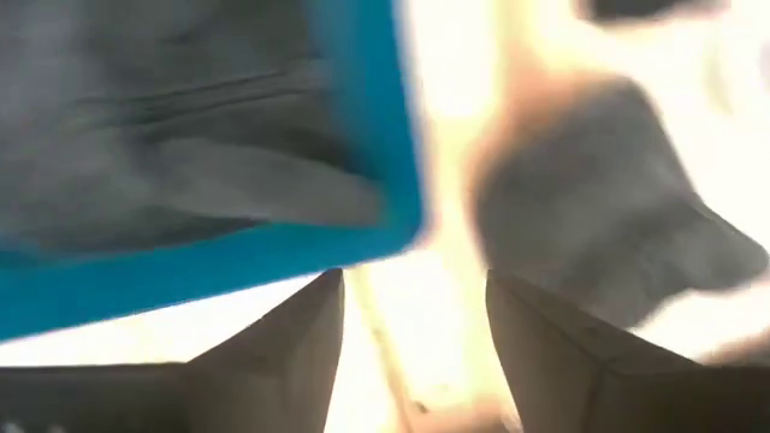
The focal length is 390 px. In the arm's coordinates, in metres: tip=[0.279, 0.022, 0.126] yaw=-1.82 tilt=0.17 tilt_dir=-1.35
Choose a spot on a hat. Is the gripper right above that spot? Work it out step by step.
Hat: pixel (182, 144)
Where the gripper would land: (369, 192)
Offset right in the image ≈ -0.103 m
Offset up in the image ≈ 0.027 m
Image right, in the arm's axes = (cos(yaw), sin(yaw)) = (cos(-1.82), sin(-1.82)) = (-0.247, -0.969)
Image up, in the arm's axes = (-sin(yaw), cos(yaw)) = (0.969, -0.247)
Move = offset right · image right + offset up · image up = -0.103 · (-0.247, -0.969) + 0.027 · (0.969, -0.247) = (0.052, 0.093) m
Goal = tip + move = (0.279, 0.022) + (0.052, 0.093) = (0.331, 0.115) m
Distance to move = √(0.052² + 0.093²) = 0.107 m
Lined up (within 0.02 m)? 0.107 ≥ 0.02, so no
